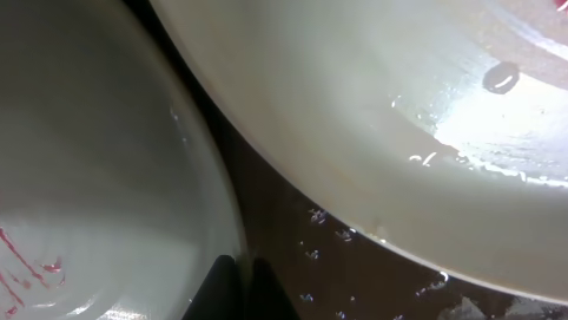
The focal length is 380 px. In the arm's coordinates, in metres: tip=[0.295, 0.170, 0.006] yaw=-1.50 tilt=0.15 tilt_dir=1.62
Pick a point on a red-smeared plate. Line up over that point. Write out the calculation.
Red-smeared plate: pixel (46, 160)
Spot straight below the gripper: (249, 236)
Gap right in the picture ≈ -0.057 m
Gap up in the picture ≈ 0.020 m
Picture right, in the arm's axes = (cos(yaw), sin(yaw)) = (cos(-1.50), sin(-1.50)) = (0.071, -0.997)
Picture up, in the arm's axes = (-sin(yaw), cos(yaw)) = (0.997, 0.071)
Move = gap right · picture right + gap up · picture up = -0.057 · (0.071, -0.997) + 0.020 · (0.997, 0.071) = (0.016, 0.058) m
New position = tip + move = (0.295, 0.170) + (0.016, 0.058) = (0.311, 0.228) m
Distance to move = √(0.016² + 0.058²) = 0.060 m
Lined up already (within 0.02 m)? 0.060 ≥ 0.02, so no
